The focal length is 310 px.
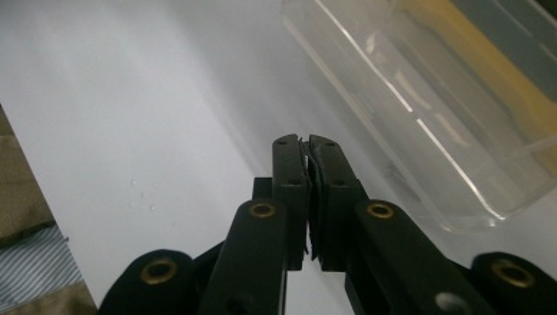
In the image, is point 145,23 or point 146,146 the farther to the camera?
point 145,23

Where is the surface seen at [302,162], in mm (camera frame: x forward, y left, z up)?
(93, -7, -1)

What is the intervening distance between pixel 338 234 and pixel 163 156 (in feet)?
0.530

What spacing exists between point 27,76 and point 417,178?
0.941 ft

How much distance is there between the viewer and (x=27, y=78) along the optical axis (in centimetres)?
22.8

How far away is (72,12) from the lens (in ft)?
0.790

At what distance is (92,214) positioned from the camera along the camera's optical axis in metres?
0.203

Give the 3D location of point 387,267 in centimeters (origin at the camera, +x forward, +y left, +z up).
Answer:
(5.8, -2.0, -2.0)

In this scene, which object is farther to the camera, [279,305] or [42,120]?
[42,120]

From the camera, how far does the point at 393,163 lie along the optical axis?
205 mm

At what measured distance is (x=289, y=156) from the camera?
0.313 ft

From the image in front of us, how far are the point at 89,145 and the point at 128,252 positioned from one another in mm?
79

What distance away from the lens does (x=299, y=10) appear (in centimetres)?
23.7

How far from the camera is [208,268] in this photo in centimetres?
6.7

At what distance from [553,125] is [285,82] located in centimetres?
16.9

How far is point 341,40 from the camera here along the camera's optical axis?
9.04 inches

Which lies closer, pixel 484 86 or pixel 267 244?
pixel 267 244

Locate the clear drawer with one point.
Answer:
[420,105]
